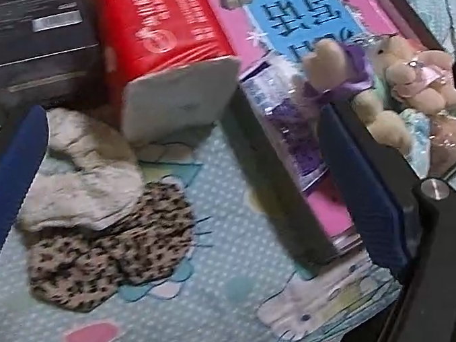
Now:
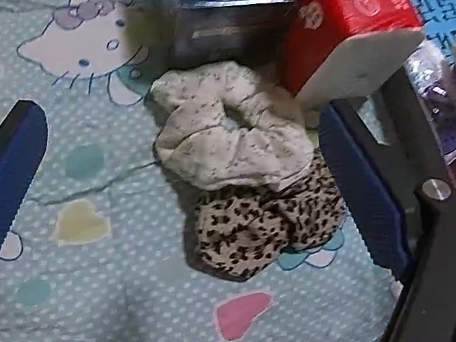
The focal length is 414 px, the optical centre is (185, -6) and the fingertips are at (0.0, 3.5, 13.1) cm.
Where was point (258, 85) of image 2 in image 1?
[86, 127]
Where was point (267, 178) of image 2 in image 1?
[76, 220]
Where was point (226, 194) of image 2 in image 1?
[53, 234]
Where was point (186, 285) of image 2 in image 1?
[33, 315]
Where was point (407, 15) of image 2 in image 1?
[210, 45]
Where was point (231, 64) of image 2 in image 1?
[57, 111]
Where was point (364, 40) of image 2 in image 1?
[154, 79]
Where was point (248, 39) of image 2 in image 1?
[75, 84]
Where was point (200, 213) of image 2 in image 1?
[32, 252]
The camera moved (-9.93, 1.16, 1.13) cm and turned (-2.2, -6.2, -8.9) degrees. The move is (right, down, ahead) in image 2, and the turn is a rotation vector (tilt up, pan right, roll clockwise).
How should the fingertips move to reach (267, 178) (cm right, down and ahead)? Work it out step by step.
Same point in image 1: (76, 220)
Lens distortion: too large to triangulate
Estimated depth ≈ 19.9 cm
Right of the camera ≈ 4.3 cm
Down from the camera ≈ 9.7 cm
Offset = (right, down, depth) - fingertips = (4.3, 9.7, 19.9) - (0.0, 3.5, 13.1) = (4.3, 6.2, 6.8) cm
Between the fingers? no
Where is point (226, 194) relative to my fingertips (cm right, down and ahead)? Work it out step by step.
Same point in image 1: (53, 234)
Lens distortion: too large to triangulate
Estimated depth ≈ 21.0 cm
Right of the camera ≈ 2.3 cm
Down from the camera ≈ 11.1 cm
Offset = (right, down, depth) - fingertips = (2.3, 11.1, 21.0) - (0.0, 3.5, 13.1) = (2.3, 7.6, 7.9) cm
Between the fingers? no
